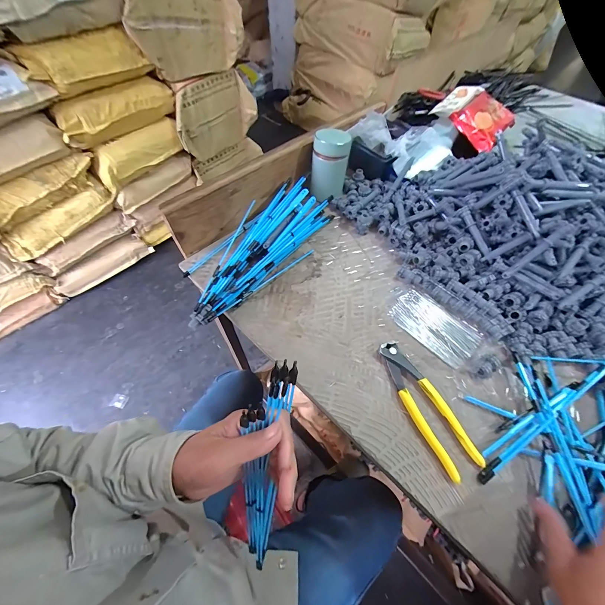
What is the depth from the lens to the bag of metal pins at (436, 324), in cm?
42.1
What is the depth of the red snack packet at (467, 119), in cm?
62.5
